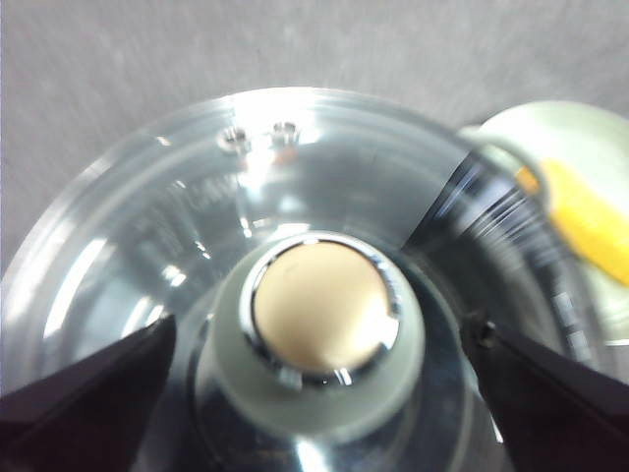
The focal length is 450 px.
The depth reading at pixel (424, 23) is 446 millimetres.
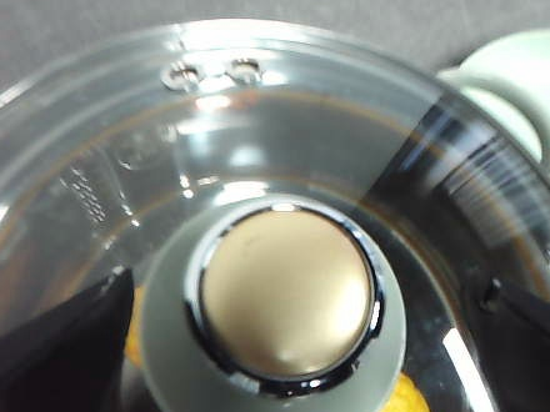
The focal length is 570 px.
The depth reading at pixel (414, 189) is 246 millimetres.
